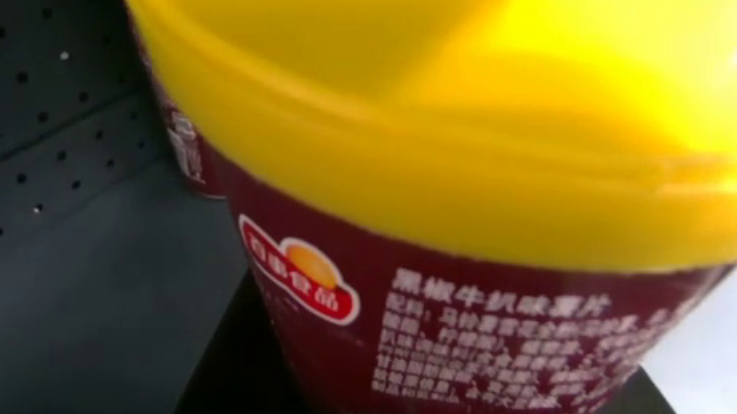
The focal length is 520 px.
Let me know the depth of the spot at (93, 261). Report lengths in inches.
11.7 in.
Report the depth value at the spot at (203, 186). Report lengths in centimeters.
32.7 cm.
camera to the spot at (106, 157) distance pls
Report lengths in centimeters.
32.0 cm.
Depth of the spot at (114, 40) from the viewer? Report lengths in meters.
0.294 m.
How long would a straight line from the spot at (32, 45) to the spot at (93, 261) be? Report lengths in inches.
4.7 in.
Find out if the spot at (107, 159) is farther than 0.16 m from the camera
Yes.
